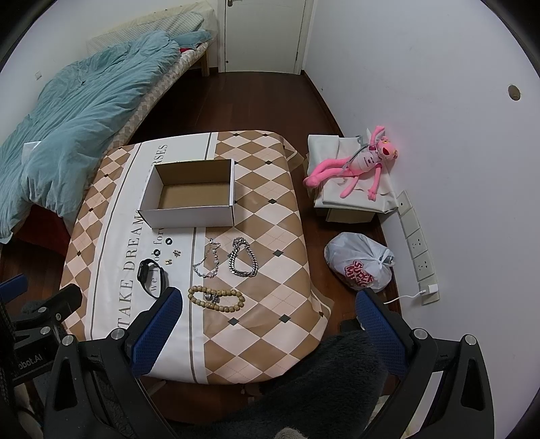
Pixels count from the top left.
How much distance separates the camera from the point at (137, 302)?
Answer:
30.8 cm
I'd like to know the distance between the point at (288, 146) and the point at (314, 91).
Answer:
147.5 cm
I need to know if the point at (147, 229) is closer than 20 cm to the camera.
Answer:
nope
